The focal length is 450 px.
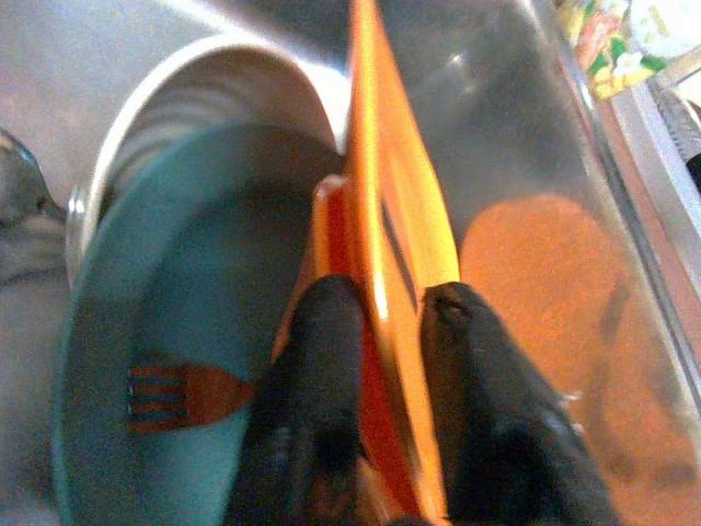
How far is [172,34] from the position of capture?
0.770 ft

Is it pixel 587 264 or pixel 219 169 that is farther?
pixel 587 264

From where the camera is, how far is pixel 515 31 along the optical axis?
0.908 ft

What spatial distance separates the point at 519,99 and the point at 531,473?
10.98 inches

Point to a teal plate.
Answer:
[164,274]

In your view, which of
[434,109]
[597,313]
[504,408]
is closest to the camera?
[504,408]

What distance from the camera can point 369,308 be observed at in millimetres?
87

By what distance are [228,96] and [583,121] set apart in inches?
8.37

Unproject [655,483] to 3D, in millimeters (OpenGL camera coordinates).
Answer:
(142, -101, -208)

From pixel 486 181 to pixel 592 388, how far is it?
14.5 cm

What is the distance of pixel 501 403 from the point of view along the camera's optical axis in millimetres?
63

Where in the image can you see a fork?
[181, 393]

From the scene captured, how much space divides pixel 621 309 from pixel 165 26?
0.289m

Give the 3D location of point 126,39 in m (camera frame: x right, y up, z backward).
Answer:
(-0.112, 0.112, -0.214)

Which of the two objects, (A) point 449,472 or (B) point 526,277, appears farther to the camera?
(B) point 526,277

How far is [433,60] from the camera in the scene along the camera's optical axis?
0.985 feet

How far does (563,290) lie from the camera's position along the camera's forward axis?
261 mm

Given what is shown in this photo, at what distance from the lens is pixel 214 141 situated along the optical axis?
0.503 ft

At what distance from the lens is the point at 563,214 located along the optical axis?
0.875 feet
